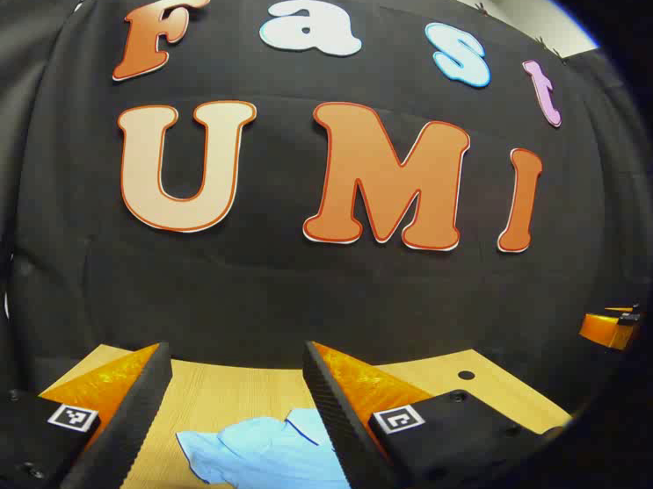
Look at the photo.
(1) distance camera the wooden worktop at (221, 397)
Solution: Roughly 48 cm from the viewpoint.
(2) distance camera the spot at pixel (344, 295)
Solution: Roughly 59 cm from the viewpoint.
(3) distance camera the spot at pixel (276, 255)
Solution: Roughly 56 cm from the viewpoint.
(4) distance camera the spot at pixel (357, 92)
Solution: Roughly 50 cm from the viewpoint.
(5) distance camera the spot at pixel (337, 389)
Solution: Roughly 11 cm from the viewpoint.
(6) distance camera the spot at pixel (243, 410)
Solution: Roughly 45 cm from the viewpoint.
